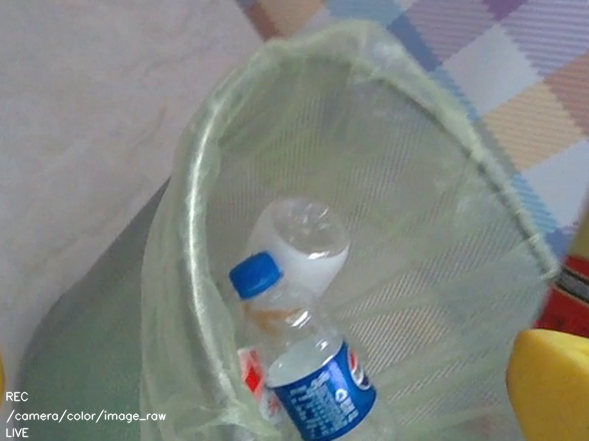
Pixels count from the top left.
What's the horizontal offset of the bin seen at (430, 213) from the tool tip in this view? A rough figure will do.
Right by 120 mm
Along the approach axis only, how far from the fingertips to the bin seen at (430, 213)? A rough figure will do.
230 mm
